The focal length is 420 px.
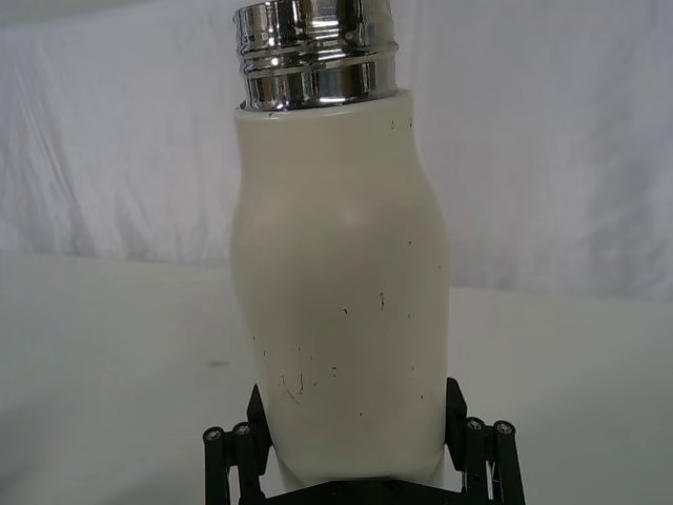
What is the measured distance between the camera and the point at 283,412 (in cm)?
13.8

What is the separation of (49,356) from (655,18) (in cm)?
61.5

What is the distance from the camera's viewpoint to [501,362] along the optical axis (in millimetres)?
325

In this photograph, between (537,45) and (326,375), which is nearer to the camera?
(326,375)

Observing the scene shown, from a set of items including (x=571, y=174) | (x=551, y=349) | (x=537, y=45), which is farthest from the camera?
(x=571, y=174)

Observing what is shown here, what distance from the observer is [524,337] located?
13.77 inches

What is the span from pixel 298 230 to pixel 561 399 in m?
0.26

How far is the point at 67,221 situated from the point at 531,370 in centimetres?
69.8

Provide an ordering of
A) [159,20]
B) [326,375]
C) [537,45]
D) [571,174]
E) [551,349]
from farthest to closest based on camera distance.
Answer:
[159,20] > [571,174] > [537,45] > [551,349] > [326,375]

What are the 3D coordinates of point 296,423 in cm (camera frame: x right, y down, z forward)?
(-1.5, 5.5, 13.7)

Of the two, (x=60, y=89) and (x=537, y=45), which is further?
(x=60, y=89)

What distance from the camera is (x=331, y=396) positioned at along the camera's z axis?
127mm

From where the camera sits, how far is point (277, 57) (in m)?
0.10

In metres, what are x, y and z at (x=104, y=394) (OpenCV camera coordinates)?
(-0.191, 0.109, 0.333)

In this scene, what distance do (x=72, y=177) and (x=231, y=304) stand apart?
0.38 m

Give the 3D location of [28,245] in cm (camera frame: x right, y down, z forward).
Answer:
(-54.5, -2.4, 71.8)

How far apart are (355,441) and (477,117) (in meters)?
0.37

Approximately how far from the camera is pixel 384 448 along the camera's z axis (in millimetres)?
137

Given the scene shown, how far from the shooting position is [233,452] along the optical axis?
147mm

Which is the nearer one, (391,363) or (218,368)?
(391,363)

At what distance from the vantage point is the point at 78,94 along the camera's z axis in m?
0.55

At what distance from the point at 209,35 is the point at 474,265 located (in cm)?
40.0

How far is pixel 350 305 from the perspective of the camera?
112 millimetres
